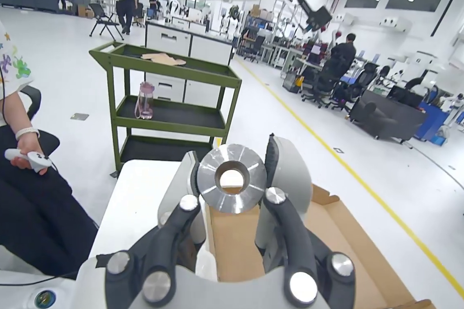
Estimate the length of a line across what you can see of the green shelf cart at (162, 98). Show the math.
Real span: about 67.8 cm
Edges: (109, 107), (240, 86)
Span in pixels = sqrt((240 - 109)^2 + (107 - 86)^2) = 133 px
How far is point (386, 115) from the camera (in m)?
2.90
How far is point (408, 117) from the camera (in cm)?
279.4
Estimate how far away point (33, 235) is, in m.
0.53
